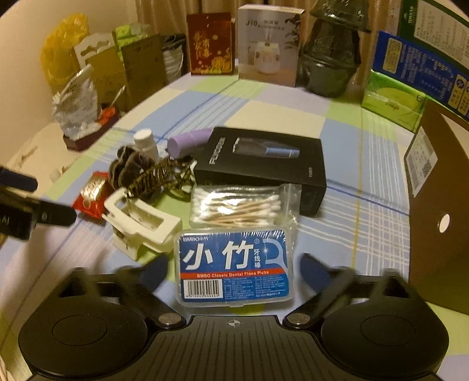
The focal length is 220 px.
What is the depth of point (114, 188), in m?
0.209
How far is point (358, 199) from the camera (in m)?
0.229
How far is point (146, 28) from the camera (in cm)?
92.5
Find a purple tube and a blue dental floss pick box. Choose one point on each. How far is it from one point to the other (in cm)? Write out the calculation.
Purple tube: pixel (181, 146), depth ≈ 23.8 cm
Blue dental floss pick box: pixel (236, 268), depth ≈ 14.3 cm
Gap in the image plane ≈ 12.4 cm
Depth gap = 23.8 − 14.3 = 9.5 cm
Total distance = √(gap in the image plane² + depth gap²) = √(12.4² + 9.5²) = 15.6 cm
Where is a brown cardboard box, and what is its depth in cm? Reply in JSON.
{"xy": [142, 72], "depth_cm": 93.8}
